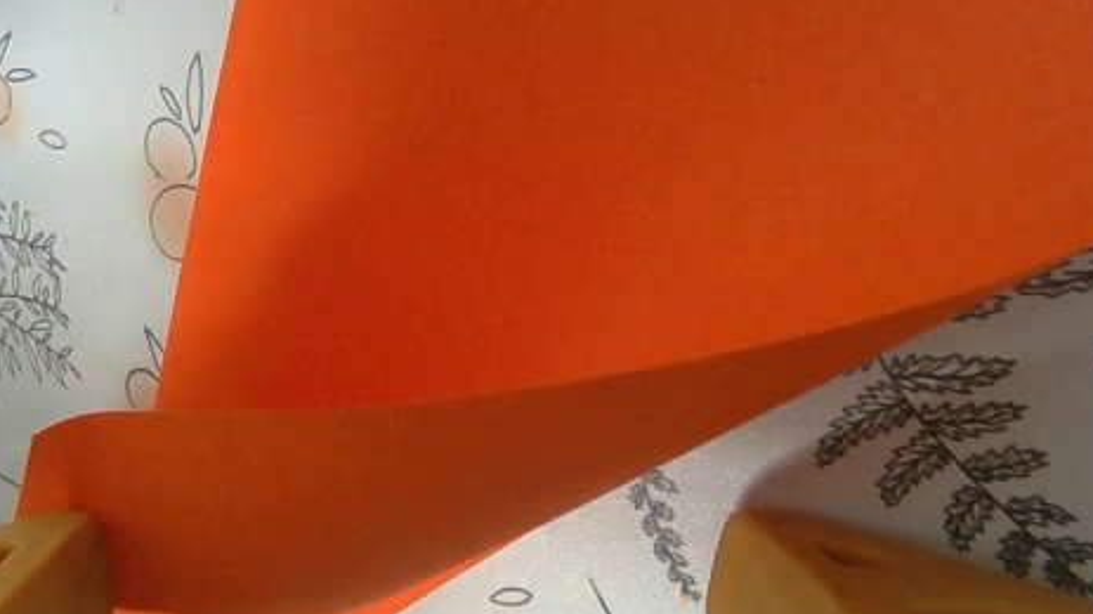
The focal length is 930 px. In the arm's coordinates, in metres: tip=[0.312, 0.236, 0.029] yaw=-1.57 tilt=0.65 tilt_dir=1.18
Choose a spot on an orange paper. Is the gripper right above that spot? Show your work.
Orange paper: pixel (622, 126)
Where the gripper would land: (416, 557)
Error right in the image ≈ 0.015 m
Error up in the image ≈ 0.044 m
Image right, in the arm's axes = (cos(yaw), sin(yaw)) = (cos(-1.57), sin(-1.57)) = (0.001, -1.000)
Image up, in the arm's axes = (-sin(yaw), cos(yaw)) = (1.000, 0.001)
Move = error right · image right + error up · image up = 0.015 · (0.001, -1.000) + 0.044 · (1.000, 0.001) = (0.044, -0.015) m
Goal = tip + move = (0.312, 0.236) + (0.044, -0.015) = (0.356, 0.221) m
Distance to move = √(0.044² + (-0.015)²) = 0.046 m
Lined up (within 0.02 m)? 0.046 ≥ 0.02, so no
